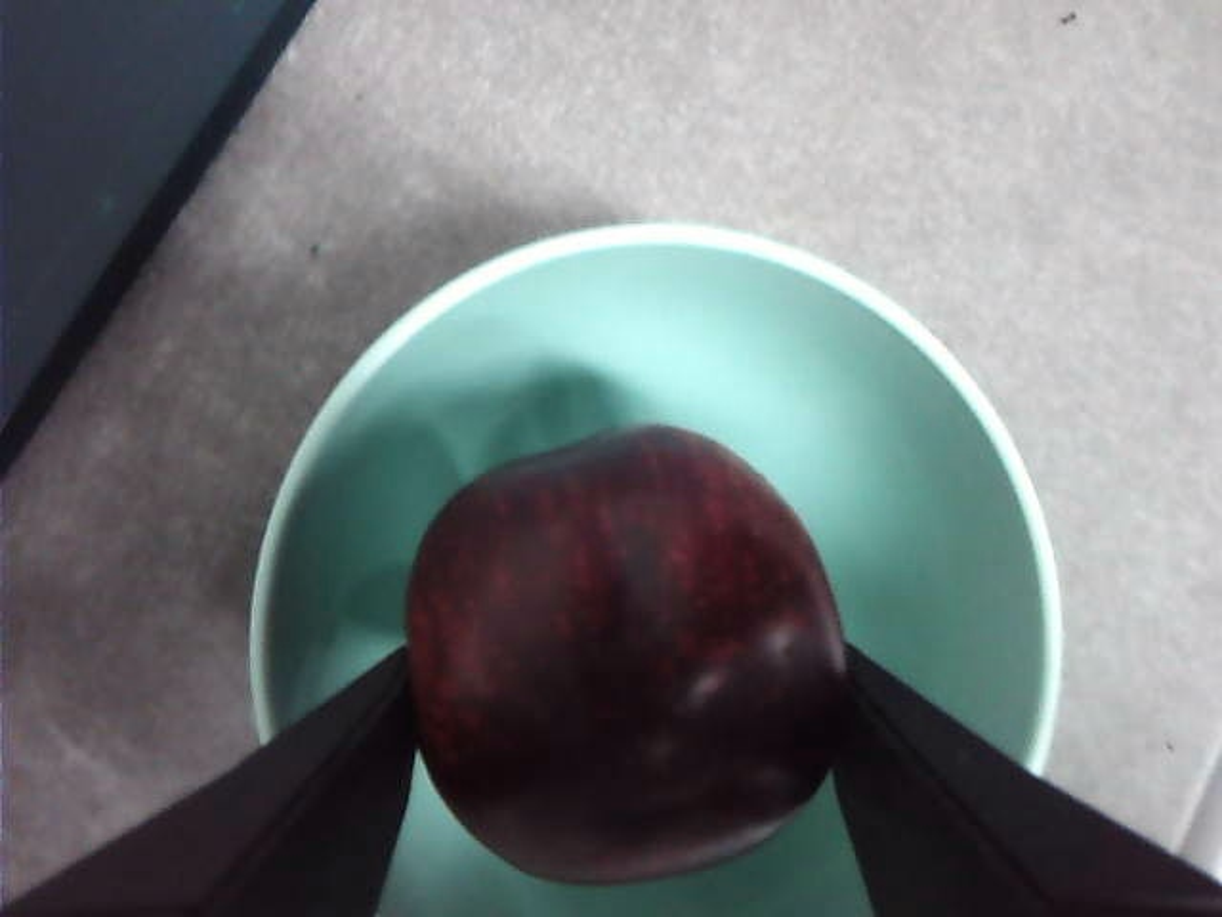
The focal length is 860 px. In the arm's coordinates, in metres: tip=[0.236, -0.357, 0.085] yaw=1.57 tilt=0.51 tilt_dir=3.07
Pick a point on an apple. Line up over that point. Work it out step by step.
Apple: pixel (625, 650)
Where the gripper would land: (632, 668)
Error right in the image ~ -0.002 m
Error up in the image ~ 0.004 m
Image right, in the arm's axes = (cos(yaw), sin(yaw)) = (cos(1.57), sin(1.57)) = (0.001, 1.000)
Image up, in the arm's axes = (-sin(yaw), cos(yaw)) = (-1.000, 0.001)
Move = error right * image right + error up * image up = -0.002 * (0.001, 1.000) + 0.004 * (-1.000, 0.001) = (-0.004, -0.002) m
Goal = tip + move = (0.236, -0.357) + (-0.004, -0.002) = (0.232, -0.359) m
Length of the move = sqrt((-0.004)**2 + (-0.002)**2) = 0.004 m
Already lined up (within 0.02 m)? 0.004 < 0.02, so yes
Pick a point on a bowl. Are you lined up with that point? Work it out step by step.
Bowl: pixel (718, 333)
Where the gripper would land: (632, 668)
Error right in the image ~ 0.017 m
Error up in the image ~ 0.056 m
Image right, in the arm's axes = (cos(yaw), sin(yaw)) = (cos(1.57), sin(1.57)) = (0.001, 1.000)
Image up, in the arm's axes = (-sin(yaw), cos(yaw)) = (-1.000, 0.001)
Move = error right * image right + error up * image up = 0.017 * (0.001, 1.000) + 0.056 * (-1.000, 0.001) = (-0.056, 0.017) m
Goal = tip + move = (0.236, -0.357) + (-0.056, 0.017) = (0.180, -0.340) m
Length of the move = sqrt((-0.056)**2 + 0.017**2) = 0.059 m
Lined up (within 0.02 m)? 0.059 >= 0.02, so no
